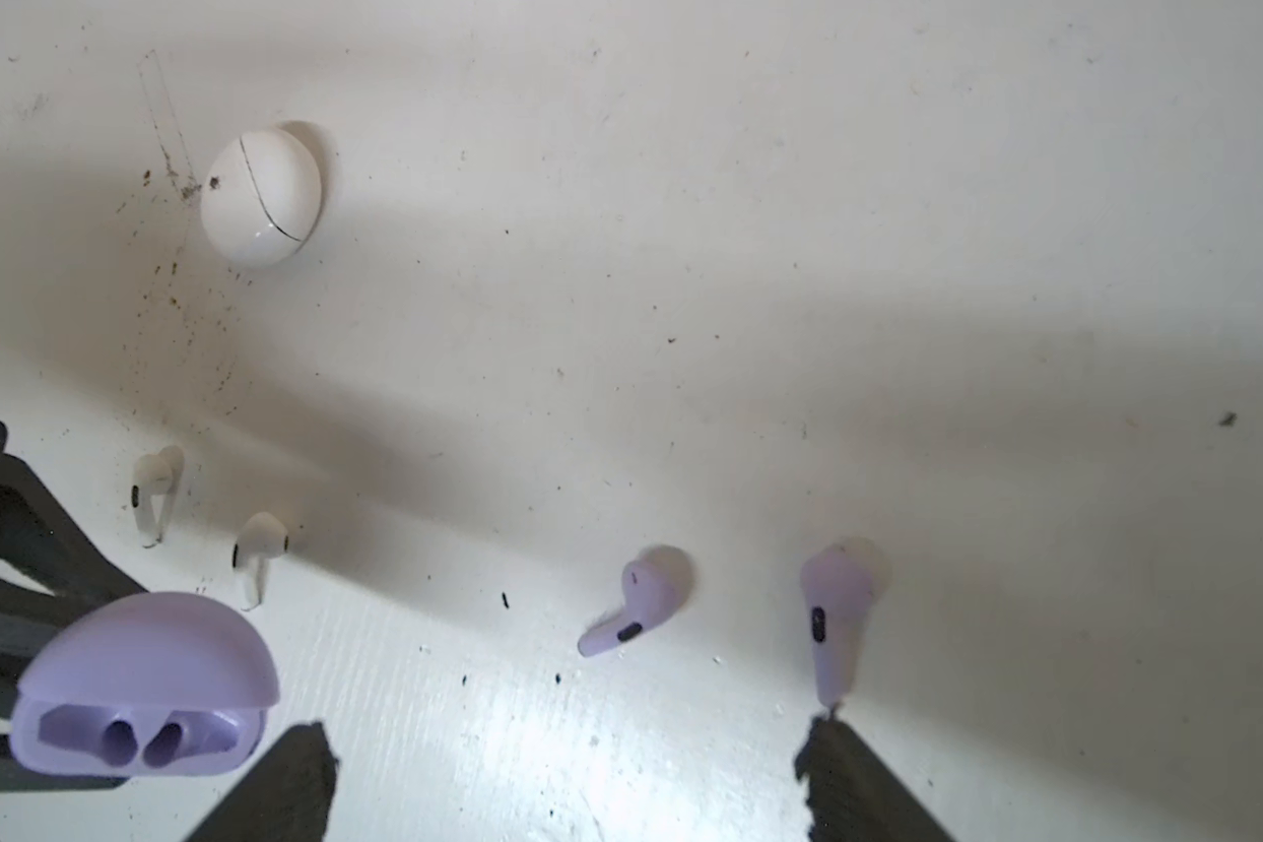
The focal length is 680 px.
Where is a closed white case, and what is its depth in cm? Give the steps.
Position in the image: (261, 196)
Edges: (200, 197), (324, 197)
Size in the image = 324 - 200 = 124 px
Physical size ~ 4.7 cm
Depth = focal length * physical size / size in the image = 680 * 4.7 / 124 = 25.8 cm
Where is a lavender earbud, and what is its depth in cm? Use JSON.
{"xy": [837, 616], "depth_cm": 16.8}
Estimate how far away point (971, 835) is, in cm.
15.1
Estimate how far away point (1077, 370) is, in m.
0.157
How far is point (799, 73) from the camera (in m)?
0.195
